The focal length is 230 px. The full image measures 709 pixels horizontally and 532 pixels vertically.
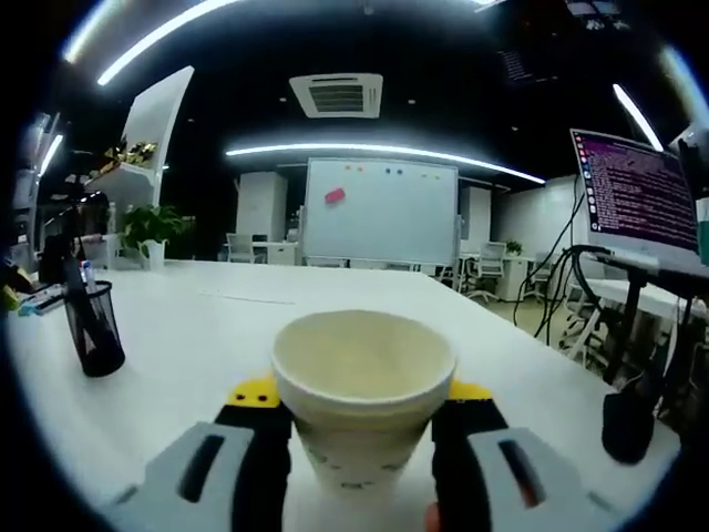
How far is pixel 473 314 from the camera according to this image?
48.4 centimetres

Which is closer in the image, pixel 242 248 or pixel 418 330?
pixel 418 330

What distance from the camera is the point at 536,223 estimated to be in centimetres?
420.1

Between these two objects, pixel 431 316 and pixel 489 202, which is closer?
pixel 431 316

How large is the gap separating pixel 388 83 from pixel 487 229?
461.8 centimetres

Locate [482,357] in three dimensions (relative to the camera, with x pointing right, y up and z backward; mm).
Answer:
(166, -129, -283)

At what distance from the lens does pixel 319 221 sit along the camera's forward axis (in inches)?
51.44

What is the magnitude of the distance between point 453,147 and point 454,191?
3192 mm

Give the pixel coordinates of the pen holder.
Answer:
[93,328]

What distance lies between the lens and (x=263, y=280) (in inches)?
28.48

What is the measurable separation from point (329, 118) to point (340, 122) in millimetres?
212

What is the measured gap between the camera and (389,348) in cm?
10.1

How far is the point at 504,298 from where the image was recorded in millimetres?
3371

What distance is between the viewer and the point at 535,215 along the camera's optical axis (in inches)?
166.99

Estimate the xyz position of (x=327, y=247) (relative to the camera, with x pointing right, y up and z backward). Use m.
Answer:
(-0.214, 0.108, -1.323)

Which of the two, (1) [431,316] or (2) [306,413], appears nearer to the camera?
(2) [306,413]

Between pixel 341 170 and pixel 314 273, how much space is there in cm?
66.9

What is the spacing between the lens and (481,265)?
3.331m
